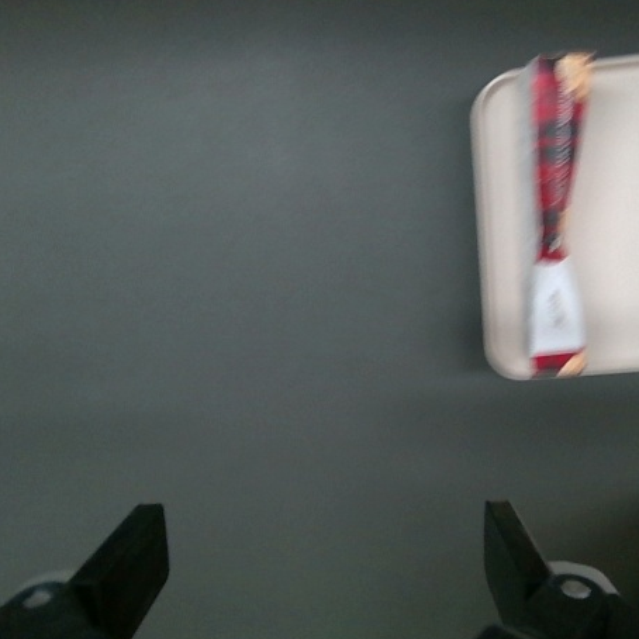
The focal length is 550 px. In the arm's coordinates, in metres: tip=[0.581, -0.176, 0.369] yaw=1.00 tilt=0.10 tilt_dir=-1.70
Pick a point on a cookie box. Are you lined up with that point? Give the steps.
Cookie box: pixel (555, 210)
Spot straight below the gripper: (381, 305)
Error right in the image ~ 0.138 m
Error up in the image ~ 0.086 m
Image right, in the arm's axes = (cos(yaw), sin(yaw)) = (cos(1.00), sin(1.00)) = (0.540, 0.841)
Image up, in the arm's axes = (-sin(yaw), cos(yaw)) = (-0.841, 0.540)
Move = error right * image right + error up * image up = 0.138 * (0.540, 0.841) + 0.086 * (-0.841, 0.540) = (0.002, 0.162) m
Goal = tip + move = (0.581, -0.176) + (0.002, 0.162) = (0.583, -0.014) m
Length of the move = sqrt(0.002**2 + 0.162**2) = 0.162 m
Lined up (within 0.02 m)? 0.162 >= 0.02, so no
